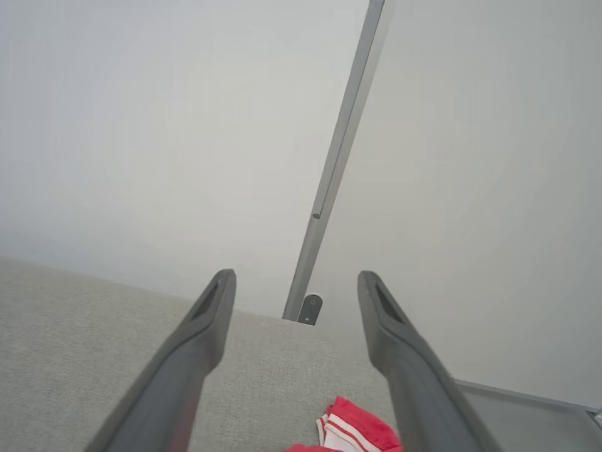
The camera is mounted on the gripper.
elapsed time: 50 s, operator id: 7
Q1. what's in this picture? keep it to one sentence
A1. two dark gripper fingers reach over a grey textured surface with some red fabric with white stripes on it, in front of pale panels split by a slanted metal strip.

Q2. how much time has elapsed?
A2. 50 seconds

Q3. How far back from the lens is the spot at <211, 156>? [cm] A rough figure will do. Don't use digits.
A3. Fifty-three centimetres.

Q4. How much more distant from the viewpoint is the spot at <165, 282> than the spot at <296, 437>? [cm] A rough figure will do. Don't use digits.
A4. Thirty-four centimetres.

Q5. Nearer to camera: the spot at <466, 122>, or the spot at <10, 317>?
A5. The spot at <10, 317>.

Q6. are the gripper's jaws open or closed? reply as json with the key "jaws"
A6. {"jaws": "open"}

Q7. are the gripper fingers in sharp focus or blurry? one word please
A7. blurry

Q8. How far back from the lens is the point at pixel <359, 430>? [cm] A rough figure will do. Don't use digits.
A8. Thirty centimetres.

